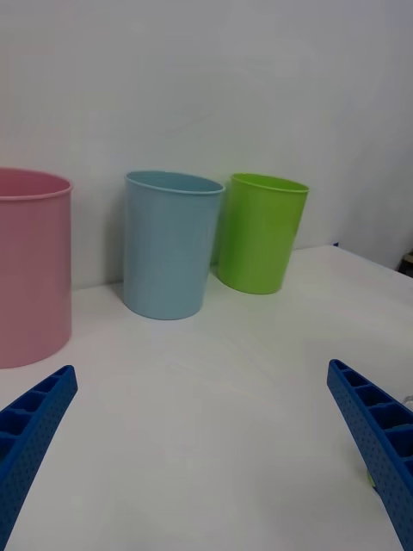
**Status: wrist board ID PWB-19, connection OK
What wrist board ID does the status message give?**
PWB-19

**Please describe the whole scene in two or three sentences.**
Three bins, one pink, one light blue and one lime green, stand in a row on a white surface in front of a plain pale wall. Two dark blue gripper fingers reach in from the lower left and lower right. The surface between the fingers and the bins is mostly clear.

**What's the straight distance from the light blue bin @ (x=167, y=245) over to the lime green bin @ (x=259, y=231), in m?**
0.210m

**what is distance of the light blue bin @ (x=167, y=245) to the camera
[m]**
0.489m

**Relative to the camera, is the spot at (x=153, y=223) nearer than the spot at (x=394, y=419)? Yes or no?**
No

**Give me the difference in range between the spot at (x=323, y=182) and the lime green bin @ (x=259, y=231), the first being farther. [m]**
0.264m

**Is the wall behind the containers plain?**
Yes, the wall is plain.

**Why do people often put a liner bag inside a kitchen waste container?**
A liner keeps the container clean and makes the rubbish easier to take out.

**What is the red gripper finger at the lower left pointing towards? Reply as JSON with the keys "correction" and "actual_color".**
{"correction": "The gripper finger at the lower left is not red.", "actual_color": "dark blue"}

